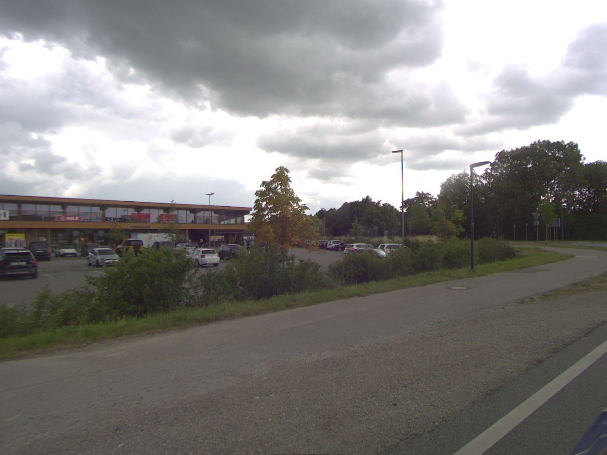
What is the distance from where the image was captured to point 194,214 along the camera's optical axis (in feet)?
253

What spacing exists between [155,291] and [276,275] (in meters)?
3.53

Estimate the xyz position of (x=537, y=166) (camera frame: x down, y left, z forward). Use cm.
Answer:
(-914, -3647, 5768)

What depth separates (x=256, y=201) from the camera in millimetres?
15875

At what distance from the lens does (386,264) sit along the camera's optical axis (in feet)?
52.1

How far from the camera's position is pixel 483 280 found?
1166 cm

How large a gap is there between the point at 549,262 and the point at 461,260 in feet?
12.3

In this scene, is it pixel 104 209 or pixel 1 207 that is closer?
pixel 1 207

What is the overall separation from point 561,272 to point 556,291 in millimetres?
4636

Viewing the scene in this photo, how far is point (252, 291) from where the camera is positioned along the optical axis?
14.4 metres

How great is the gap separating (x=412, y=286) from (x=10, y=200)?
67353 millimetres

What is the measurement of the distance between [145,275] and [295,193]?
7.64 m

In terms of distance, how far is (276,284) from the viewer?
12.0 meters

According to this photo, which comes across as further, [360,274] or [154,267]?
[360,274]

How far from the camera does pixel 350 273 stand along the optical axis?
1574 cm

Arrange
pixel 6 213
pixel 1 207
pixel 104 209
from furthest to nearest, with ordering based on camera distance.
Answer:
pixel 104 209 → pixel 1 207 → pixel 6 213

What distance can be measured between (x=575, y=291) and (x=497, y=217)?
62963 millimetres

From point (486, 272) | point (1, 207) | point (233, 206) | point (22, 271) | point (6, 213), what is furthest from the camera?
point (233, 206)

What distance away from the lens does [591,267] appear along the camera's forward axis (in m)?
14.4

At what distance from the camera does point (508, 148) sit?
65.6 meters

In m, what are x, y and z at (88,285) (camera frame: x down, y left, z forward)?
(1.61, 6.20, 11.08)

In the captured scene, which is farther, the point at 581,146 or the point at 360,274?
the point at 581,146

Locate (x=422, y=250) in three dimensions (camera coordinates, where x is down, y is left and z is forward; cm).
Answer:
(109, -575, 1813)
